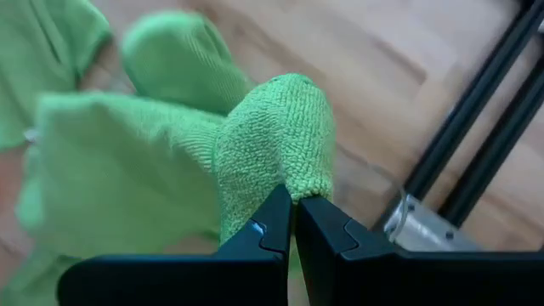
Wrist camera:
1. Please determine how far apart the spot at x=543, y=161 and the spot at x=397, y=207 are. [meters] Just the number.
0.202
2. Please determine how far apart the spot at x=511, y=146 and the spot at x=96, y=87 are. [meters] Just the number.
0.483
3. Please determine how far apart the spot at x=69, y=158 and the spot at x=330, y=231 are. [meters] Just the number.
0.227
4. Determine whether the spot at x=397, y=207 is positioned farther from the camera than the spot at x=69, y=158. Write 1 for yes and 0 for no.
1
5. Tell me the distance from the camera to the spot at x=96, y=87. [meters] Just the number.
0.316
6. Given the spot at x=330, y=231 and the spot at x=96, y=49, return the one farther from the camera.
spot at x=96, y=49
